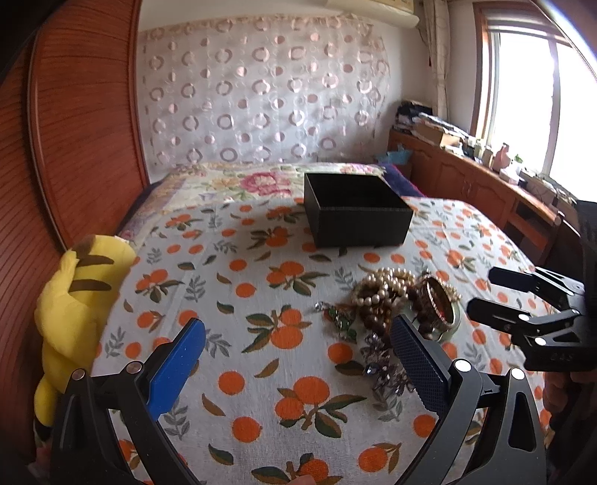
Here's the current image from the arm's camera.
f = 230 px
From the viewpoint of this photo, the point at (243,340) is 19 centimetres away.
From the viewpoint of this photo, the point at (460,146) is 136 centimetres away.
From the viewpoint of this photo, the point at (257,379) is 16 centimetres away.
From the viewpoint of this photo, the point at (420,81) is 161 centimetres away.
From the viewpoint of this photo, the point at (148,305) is 20 centimetres away.
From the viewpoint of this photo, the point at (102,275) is 34 centimetres away.
